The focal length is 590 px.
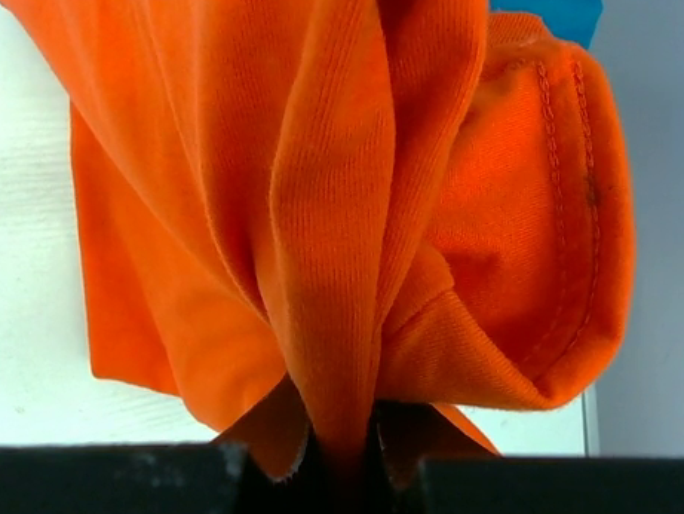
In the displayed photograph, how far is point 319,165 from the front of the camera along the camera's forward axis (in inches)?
3.04

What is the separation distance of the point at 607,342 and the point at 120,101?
0.414ft

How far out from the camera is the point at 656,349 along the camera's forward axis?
0.373 m

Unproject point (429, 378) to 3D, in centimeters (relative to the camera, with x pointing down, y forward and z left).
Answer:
(1.9, 9.4, -1.4)

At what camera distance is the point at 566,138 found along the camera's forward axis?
104mm

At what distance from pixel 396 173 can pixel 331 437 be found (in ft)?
0.132

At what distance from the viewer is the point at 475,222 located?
103 millimetres

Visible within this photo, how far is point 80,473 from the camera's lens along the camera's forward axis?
0.033 meters

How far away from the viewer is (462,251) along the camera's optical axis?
0.342 feet

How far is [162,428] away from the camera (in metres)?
0.302

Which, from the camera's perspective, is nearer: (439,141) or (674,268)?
(439,141)

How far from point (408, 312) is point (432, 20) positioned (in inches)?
1.70

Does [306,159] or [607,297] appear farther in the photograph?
[607,297]

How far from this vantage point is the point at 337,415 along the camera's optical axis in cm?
8.7

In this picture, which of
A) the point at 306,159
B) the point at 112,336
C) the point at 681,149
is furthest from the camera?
the point at 681,149

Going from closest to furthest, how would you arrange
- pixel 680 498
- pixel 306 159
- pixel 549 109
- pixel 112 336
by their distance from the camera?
pixel 680 498
pixel 306 159
pixel 549 109
pixel 112 336

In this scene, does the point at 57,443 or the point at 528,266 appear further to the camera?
the point at 57,443

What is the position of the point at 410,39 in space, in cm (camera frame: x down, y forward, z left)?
(-3.1, 8.3, -1.0)

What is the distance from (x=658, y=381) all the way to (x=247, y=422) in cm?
36.8

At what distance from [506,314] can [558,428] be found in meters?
0.322

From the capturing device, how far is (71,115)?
10.29 inches

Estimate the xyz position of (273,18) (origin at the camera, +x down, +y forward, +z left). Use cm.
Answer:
(-3.5, 8.5, 1.0)

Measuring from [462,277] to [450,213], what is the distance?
0.50 inches
